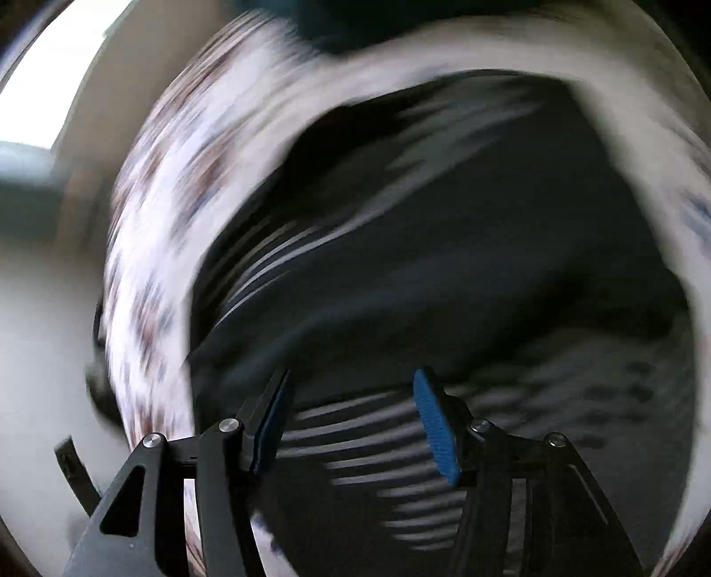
Operator: distance from camera to the surface at (243, 476)?
a. 0.044 m
b. 0.062 m
Robot: b
Operator: distance from camera to the surface at (252, 473)?
a. 0.034 m
b. 0.062 m
Robot: b
Operator: distance from camera to the surface at (178, 460)?
a. 0.062 m
b. 0.113 m
c. 0.207 m
Robot: a
Operator: distance from camera to the surface at (441, 449)?
a. 0.077 m
b. 0.038 m
Robot: a
Operator: distance from camera to the surface at (148, 441)?
a. 0.062 m
b. 0.097 m
c. 0.151 m
Robot: a
